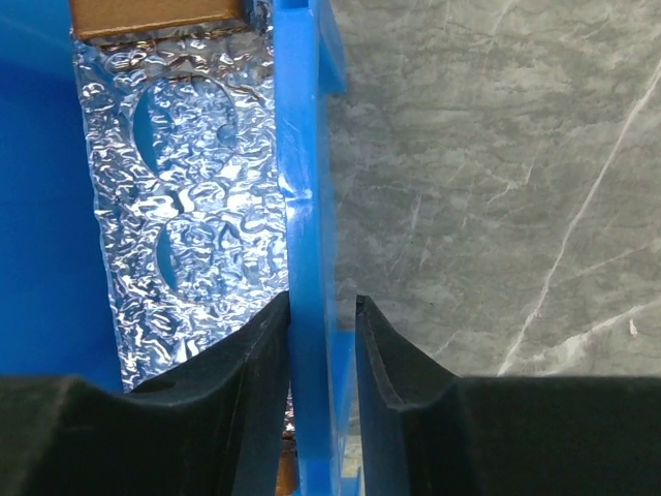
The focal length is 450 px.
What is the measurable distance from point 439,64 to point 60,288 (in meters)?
0.207

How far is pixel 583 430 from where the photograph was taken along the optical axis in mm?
31

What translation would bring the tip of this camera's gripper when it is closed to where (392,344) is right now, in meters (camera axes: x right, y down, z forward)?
(0.016, 0.003, -0.052)

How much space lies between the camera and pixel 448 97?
215 mm

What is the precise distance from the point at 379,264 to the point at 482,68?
0.107 meters

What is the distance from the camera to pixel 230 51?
162mm

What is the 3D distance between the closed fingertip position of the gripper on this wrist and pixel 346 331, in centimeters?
9.3

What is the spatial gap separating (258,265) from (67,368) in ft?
0.351

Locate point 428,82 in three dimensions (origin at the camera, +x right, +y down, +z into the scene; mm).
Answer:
(47, -80, 215)

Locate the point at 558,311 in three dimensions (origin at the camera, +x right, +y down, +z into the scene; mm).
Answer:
(116, 32, 226)

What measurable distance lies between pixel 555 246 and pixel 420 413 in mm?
207

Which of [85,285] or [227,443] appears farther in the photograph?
[85,285]

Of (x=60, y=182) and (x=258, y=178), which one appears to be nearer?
(x=258, y=178)

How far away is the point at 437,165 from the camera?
221 mm

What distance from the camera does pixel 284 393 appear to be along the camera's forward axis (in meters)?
0.125

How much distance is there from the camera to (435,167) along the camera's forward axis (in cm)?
22.1

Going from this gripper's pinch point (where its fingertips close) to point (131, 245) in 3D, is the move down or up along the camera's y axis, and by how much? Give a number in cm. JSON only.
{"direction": "up", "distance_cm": 1.9}

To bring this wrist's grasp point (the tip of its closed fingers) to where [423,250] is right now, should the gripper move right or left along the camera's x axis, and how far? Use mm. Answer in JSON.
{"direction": "right", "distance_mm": 50}

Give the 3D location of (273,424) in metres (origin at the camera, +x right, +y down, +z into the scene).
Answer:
(-0.013, 0.041, 0.106)

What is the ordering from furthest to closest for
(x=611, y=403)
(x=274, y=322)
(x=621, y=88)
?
(x=621, y=88) > (x=274, y=322) > (x=611, y=403)

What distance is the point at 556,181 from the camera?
216mm

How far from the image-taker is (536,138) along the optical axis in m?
0.214

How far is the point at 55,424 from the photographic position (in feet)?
0.108

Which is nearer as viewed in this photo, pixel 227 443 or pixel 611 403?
pixel 611 403

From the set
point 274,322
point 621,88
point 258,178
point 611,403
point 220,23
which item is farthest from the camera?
point 621,88

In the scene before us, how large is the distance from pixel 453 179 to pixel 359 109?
0.191 feet

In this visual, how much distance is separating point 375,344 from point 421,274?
0.456 ft
